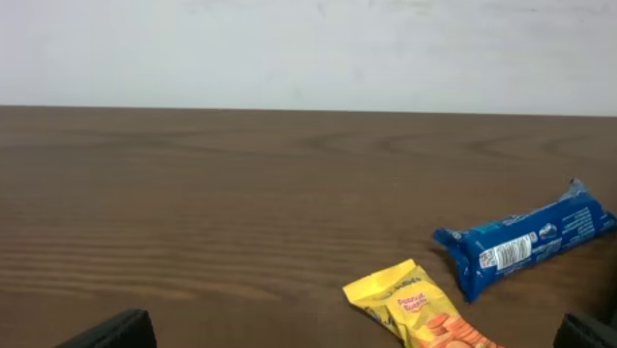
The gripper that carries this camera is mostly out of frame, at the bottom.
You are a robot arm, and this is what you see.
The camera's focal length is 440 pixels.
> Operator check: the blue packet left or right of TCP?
right
